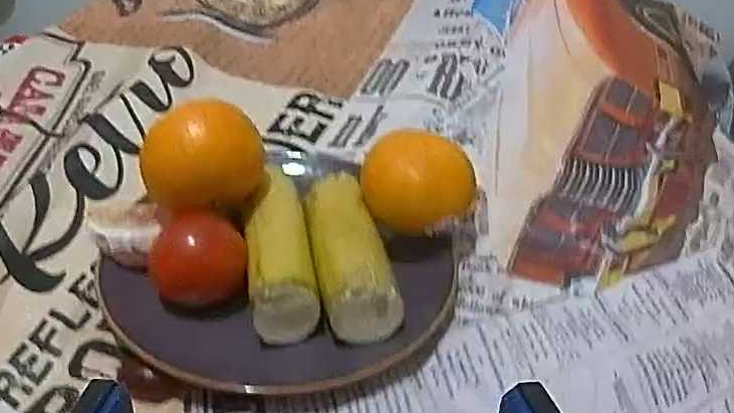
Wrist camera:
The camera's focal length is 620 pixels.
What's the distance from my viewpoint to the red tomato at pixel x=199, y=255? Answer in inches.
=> 11.7 inches.
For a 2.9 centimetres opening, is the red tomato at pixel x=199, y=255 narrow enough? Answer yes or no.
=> No.
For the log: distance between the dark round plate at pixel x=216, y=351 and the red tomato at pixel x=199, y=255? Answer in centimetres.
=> 4.7 centimetres.
